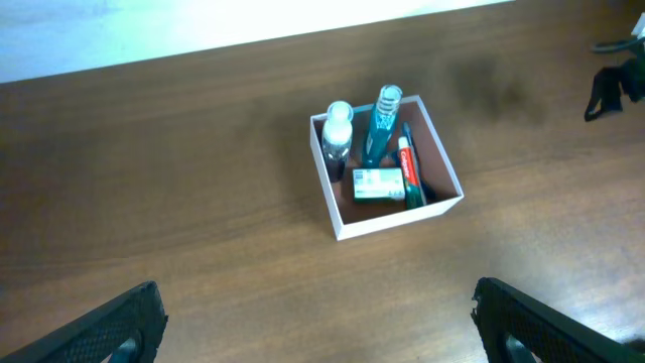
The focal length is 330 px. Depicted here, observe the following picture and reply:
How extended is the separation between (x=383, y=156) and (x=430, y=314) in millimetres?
267

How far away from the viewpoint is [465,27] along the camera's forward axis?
2.453 ft

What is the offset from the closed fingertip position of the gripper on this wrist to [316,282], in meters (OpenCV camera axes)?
(-0.009, 0.127, 0.428)

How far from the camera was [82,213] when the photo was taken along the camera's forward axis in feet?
1.823

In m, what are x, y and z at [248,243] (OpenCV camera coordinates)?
(-0.125, 0.102, 0.544)

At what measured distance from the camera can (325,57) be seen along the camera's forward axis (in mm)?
701

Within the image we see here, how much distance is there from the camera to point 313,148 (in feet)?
1.896

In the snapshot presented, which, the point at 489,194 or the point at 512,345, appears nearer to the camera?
the point at 512,345

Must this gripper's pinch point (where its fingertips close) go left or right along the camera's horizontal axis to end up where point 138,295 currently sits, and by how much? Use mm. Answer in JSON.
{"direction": "left", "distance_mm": 46}

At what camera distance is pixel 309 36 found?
0.722m

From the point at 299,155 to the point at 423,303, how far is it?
1.074 ft

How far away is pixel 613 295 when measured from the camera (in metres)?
0.528

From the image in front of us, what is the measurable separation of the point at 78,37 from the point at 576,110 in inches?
39.24

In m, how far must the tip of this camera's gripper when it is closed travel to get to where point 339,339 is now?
0.447

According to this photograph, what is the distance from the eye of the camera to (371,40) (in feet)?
2.373

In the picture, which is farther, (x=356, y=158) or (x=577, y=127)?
(x=577, y=127)

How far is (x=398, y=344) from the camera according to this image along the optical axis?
493 millimetres

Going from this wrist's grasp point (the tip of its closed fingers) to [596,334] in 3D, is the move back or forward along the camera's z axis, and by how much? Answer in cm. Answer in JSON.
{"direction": "back", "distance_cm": 3.3}

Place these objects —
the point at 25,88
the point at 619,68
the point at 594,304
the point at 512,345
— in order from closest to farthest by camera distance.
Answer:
the point at 512,345 → the point at 619,68 → the point at 594,304 → the point at 25,88

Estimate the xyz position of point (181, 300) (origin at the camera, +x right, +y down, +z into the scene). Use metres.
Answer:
(-0.220, 0.185, 0.507)

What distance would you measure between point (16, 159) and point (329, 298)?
0.615 meters

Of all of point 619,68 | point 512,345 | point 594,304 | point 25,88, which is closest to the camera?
point 512,345

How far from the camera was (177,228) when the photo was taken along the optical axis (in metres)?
0.550

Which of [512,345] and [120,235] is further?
[120,235]

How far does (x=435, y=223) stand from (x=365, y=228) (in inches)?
5.68

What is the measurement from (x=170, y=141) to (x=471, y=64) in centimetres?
64.0

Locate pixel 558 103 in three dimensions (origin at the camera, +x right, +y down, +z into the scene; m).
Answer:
(0.489, -0.164, 0.672)
